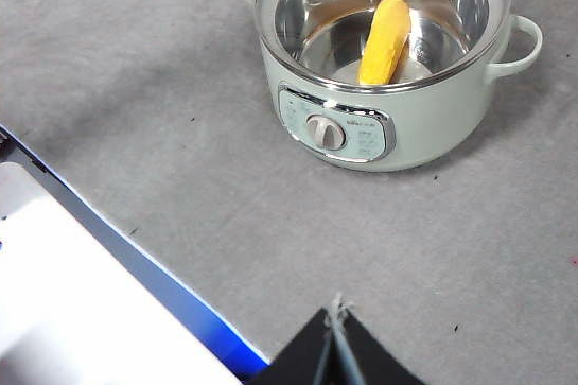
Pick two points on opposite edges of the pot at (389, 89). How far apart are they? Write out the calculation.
Real span ~ 22.4 cm
Opposite edges: (265, 73), (514, 73)
Span in the image = 514 - 265 = 249 px
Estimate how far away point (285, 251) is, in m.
0.480
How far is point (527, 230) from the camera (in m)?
0.471
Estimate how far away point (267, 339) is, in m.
0.438
